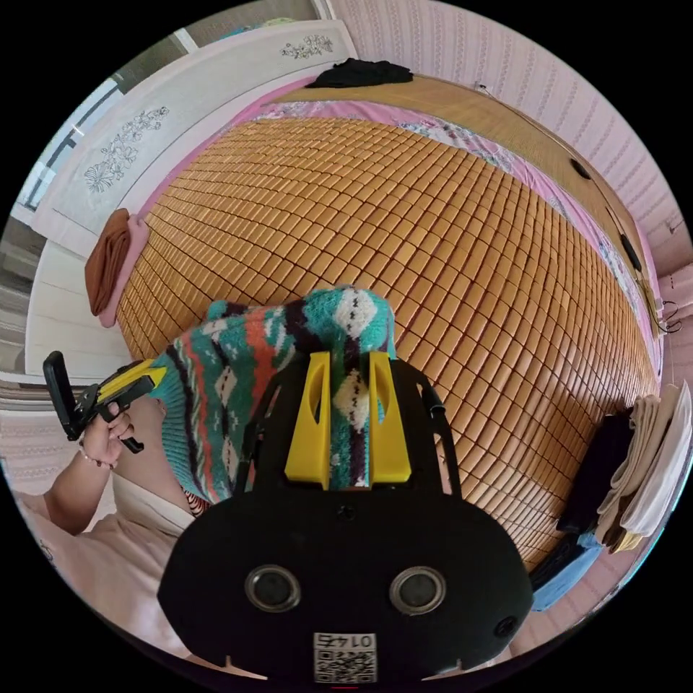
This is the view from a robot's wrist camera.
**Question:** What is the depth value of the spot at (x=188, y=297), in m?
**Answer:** Approximately 0.287m.

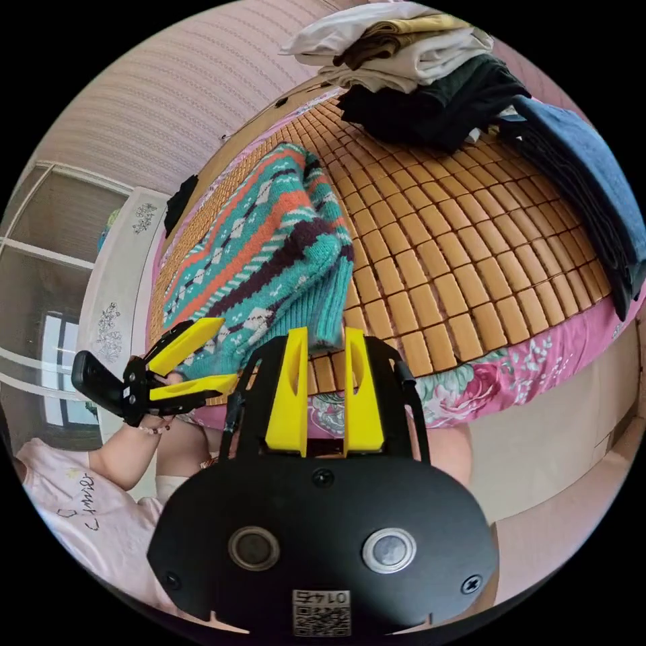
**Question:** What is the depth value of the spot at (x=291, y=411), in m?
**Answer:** Approximately 0.069m.

